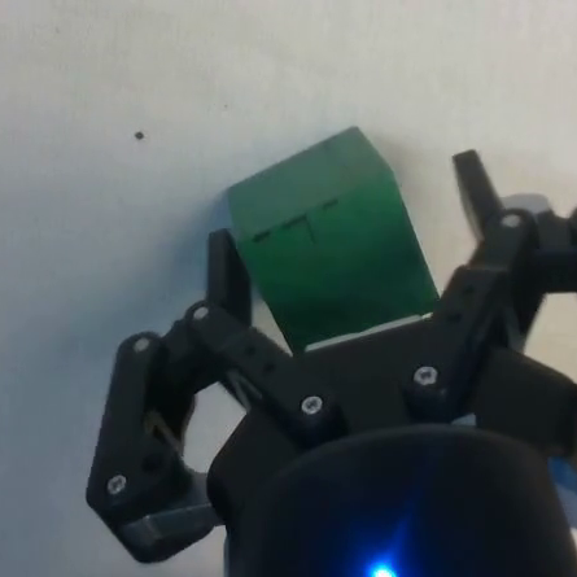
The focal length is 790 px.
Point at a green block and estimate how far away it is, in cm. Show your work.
Location: (329, 249)
Endpoints: (250, 272), (406, 214)
Apparent span = √((406 − 250)² + (272 − 214)²) = 166 px
True span ≈ 4.8 cm
Distance = focal length × true span / apparent span = 790 × 4.8 / 166 = 22.8 cm
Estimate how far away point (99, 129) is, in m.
0.26
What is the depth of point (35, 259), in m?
0.28
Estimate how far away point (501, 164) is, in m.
0.28
